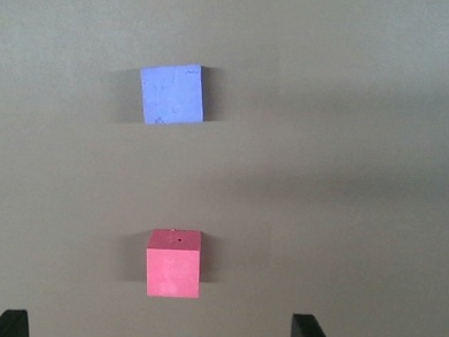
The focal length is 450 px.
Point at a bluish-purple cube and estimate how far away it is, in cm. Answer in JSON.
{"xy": [170, 87], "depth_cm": 45.9}
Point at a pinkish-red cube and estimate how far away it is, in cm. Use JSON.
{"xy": [173, 251], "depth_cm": 50.5}
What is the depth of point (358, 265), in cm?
55.8
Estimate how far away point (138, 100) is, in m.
0.523
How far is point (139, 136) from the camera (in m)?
0.533
